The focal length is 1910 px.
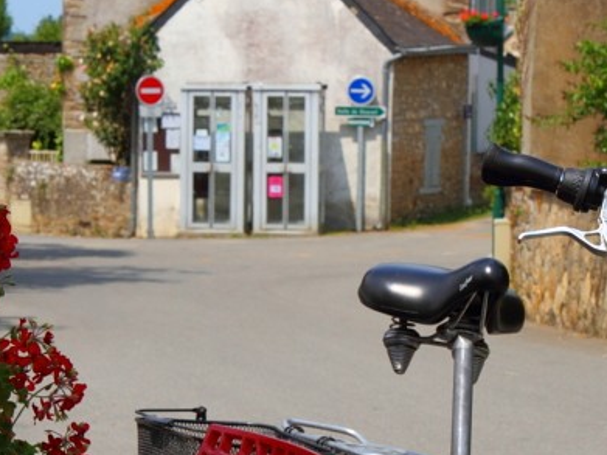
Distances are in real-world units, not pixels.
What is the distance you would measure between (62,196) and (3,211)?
28.6 metres

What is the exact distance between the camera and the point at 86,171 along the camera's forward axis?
33266 millimetres

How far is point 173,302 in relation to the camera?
60.9ft

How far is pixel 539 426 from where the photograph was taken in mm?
10669

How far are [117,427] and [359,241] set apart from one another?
20.7 metres

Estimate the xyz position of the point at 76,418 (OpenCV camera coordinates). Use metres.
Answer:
(-1.24, 1.04, 10.38)

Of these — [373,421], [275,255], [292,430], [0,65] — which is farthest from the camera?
[0,65]

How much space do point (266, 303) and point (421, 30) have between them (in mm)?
18304

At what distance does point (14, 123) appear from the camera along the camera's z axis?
42.7m

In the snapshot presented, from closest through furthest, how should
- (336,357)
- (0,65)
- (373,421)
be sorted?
(373,421), (336,357), (0,65)

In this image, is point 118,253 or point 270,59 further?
point 270,59

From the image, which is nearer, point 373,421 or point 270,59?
point 373,421

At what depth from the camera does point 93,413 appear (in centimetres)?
1075

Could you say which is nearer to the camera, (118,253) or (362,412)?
(362,412)

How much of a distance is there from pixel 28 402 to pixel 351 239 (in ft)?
86.4

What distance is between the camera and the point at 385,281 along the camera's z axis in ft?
12.5

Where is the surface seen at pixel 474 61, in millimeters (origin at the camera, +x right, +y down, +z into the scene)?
(3401, -3303, 38158)

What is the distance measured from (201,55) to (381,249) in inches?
262

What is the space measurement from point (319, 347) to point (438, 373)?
175cm

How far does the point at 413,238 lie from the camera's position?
103 feet

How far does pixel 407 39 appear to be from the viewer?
3464cm

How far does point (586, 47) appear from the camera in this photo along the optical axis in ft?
56.5

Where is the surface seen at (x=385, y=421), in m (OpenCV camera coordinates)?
(0.46, 1.08, 10.61)
